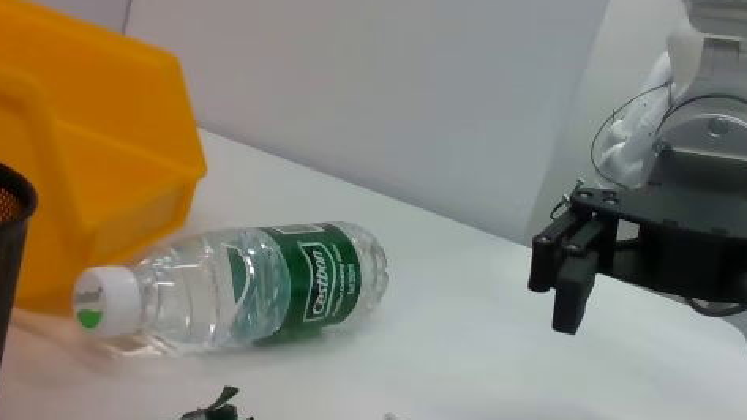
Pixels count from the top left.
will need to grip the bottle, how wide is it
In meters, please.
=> 0.062 m
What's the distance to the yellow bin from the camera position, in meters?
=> 0.434 m
